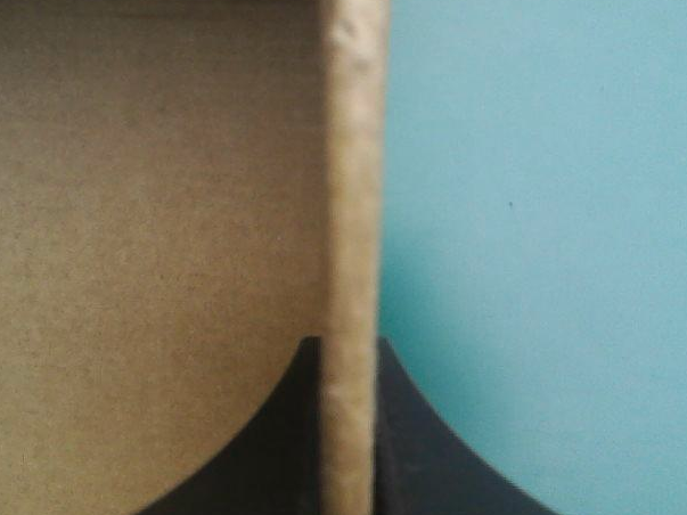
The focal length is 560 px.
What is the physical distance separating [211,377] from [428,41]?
269 millimetres

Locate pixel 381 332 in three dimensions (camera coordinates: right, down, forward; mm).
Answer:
(22, 43, 325)

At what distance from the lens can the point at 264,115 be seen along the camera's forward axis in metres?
0.14

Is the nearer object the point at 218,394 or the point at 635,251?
the point at 218,394

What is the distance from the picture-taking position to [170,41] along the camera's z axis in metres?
0.14

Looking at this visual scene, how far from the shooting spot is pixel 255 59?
141 millimetres

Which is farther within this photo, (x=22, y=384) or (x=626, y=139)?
(x=626, y=139)

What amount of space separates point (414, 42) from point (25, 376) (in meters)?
0.29

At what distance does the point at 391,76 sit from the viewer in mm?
349

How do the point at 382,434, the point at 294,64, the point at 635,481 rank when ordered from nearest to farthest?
the point at 382,434 < the point at 294,64 < the point at 635,481

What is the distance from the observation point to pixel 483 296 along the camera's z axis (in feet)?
1.05

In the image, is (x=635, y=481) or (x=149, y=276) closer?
(x=149, y=276)

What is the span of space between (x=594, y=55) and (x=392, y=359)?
29.8 cm

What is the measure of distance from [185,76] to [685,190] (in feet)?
0.93

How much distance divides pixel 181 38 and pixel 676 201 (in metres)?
0.28

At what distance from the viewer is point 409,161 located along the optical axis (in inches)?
13.31

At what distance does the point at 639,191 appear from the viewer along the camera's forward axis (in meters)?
0.32

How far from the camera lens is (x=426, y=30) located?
1.149ft

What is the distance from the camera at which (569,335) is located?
0.31m

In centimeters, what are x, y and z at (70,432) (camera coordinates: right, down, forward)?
(-7.9, 5.0, 16.6)

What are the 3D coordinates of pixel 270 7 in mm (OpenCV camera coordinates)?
(-18, -62, 137)

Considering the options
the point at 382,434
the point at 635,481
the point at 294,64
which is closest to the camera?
the point at 382,434
